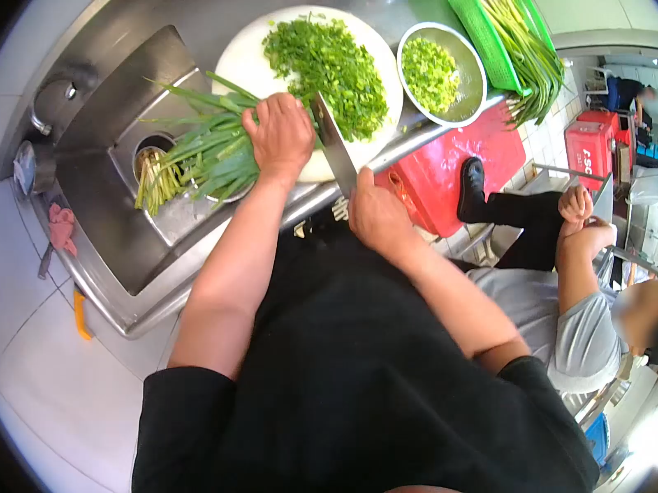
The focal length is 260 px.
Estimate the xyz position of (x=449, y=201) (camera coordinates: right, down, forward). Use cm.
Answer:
(48.3, -17.7, 92.5)

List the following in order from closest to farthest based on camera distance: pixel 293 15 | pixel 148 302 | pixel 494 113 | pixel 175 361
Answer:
1. pixel 175 361
2. pixel 293 15
3. pixel 148 302
4. pixel 494 113

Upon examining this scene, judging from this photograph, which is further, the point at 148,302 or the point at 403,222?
the point at 148,302

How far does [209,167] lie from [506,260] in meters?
0.870

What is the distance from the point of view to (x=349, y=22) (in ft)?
1.138

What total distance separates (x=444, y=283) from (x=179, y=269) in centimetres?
55.9

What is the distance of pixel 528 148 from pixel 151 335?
109.47 inches

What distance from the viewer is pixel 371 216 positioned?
362 mm

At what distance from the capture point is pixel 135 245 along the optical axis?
690 mm

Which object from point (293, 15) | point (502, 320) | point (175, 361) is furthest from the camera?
point (293, 15)

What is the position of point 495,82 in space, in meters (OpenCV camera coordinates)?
(0.477, -0.471, 0.497)

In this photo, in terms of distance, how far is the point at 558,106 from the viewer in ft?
4.986

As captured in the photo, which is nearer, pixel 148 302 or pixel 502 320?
pixel 502 320

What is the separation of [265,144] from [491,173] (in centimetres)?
99.9

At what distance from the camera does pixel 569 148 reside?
163.6 centimetres

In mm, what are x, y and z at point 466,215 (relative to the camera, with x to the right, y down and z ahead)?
(552, -120, 911)

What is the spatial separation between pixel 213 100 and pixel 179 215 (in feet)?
2.029

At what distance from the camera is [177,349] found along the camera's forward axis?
0.205 m

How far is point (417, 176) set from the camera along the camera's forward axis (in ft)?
2.789

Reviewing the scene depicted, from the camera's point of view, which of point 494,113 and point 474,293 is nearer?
point 474,293

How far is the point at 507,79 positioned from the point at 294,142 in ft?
2.014

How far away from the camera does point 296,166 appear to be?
39.4 cm

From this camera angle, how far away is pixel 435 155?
2.821 ft
